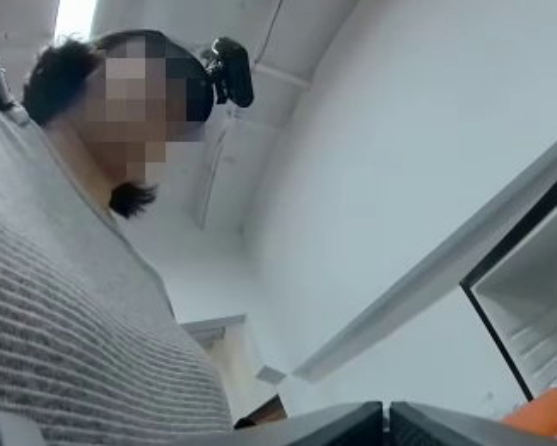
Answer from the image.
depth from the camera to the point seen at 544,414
Around 0.08 m.
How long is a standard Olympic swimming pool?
An Olympic swimming pool is 50 metres long.
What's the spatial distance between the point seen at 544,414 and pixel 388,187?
Around 1.07 m.
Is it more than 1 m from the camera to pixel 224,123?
Yes.
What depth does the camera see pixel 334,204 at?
Around 1.41 m.
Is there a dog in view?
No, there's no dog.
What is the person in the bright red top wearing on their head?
The person's top is grey, not bright red, and they have dark headgear with a small black device on the front.
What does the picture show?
A low, upward view of a person in a grey ribbed top with a small black device on their headgear, in a room with white walls and a pale ceiling.
